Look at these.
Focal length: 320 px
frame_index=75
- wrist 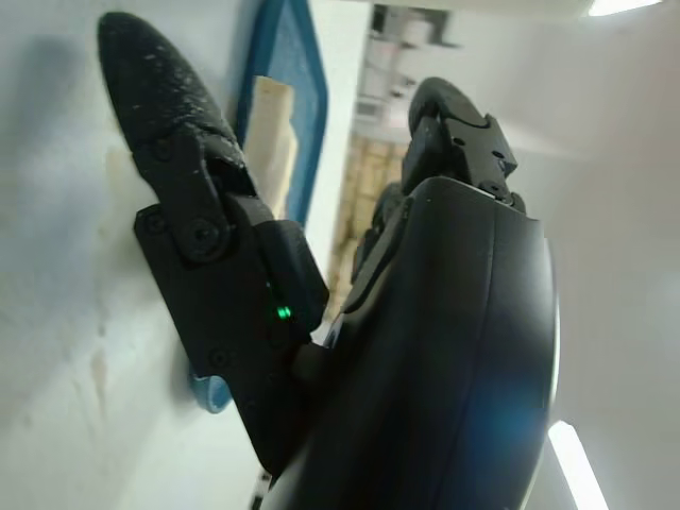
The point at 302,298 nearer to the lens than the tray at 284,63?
yes

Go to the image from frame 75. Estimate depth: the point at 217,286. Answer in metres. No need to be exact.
The point at 217,286 lies at roughly 0.07 m from the camera.

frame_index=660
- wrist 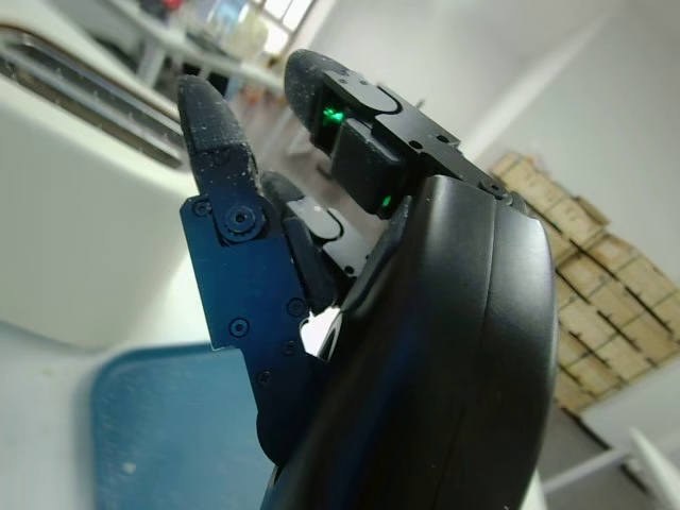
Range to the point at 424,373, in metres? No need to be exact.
Measured from the camera, the point at 424,373 is 0.05 m away.

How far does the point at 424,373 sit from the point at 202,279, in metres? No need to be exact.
A string stretched from the point at 202,279 to the point at 424,373 would measure 0.05 m.

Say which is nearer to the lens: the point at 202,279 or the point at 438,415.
Between the point at 202,279 and the point at 438,415, the one more in the foreground is the point at 438,415.

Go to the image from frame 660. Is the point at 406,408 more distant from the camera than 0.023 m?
yes

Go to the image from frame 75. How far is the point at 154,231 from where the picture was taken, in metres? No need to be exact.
The depth of the point at 154,231 is 0.07 m.

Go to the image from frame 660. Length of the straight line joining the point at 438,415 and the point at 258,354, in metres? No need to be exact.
A straight line from the point at 438,415 to the point at 258,354 would be 0.04 m long.

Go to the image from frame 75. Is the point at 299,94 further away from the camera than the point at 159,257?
yes

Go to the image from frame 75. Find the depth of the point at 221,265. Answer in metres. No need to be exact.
The camera depth at the point at 221,265 is 0.07 m.

